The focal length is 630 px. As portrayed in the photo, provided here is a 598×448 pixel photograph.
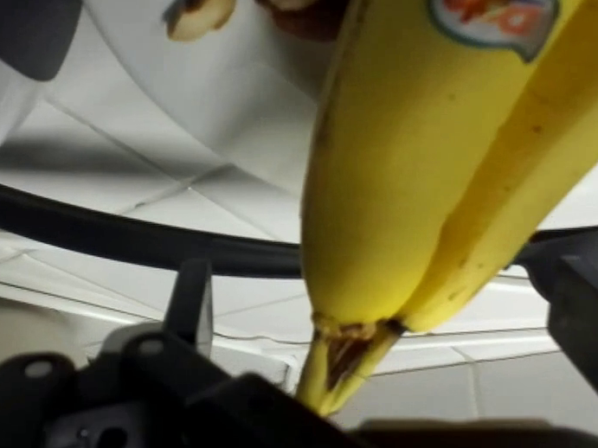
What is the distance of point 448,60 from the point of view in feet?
0.337

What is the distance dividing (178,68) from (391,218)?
0.192 ft

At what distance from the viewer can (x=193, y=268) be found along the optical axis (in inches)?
5.73

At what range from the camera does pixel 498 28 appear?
9.7 cm

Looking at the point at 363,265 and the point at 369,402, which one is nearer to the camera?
the point at 363,265

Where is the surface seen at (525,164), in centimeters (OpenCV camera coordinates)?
(4.6, -1.2, 13.1)

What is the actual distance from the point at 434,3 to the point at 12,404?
0.090 metres

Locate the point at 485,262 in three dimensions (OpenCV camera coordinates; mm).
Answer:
(43, 9, 149)

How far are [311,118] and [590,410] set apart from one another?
0.289 m

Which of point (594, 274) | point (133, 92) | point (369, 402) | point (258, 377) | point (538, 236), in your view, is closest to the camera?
point (258, 377)

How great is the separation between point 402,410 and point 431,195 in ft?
1.102

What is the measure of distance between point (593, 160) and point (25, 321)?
0.288m

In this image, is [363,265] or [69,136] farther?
[69,136]

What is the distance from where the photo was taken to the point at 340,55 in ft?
0.386

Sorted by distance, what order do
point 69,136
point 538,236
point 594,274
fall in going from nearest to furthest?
point 594,274 < point 69,136 < point 538,236

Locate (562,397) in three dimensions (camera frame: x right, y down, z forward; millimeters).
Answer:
(151, 100, 379)

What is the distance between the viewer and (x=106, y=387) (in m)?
0.111

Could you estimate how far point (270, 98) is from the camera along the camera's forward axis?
0.517 feet

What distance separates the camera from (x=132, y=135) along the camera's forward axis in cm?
20.4

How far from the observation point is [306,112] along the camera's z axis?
0.165m

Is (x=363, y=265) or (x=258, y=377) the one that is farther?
(x=363, y=265)

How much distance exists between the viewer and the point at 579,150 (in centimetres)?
12.8
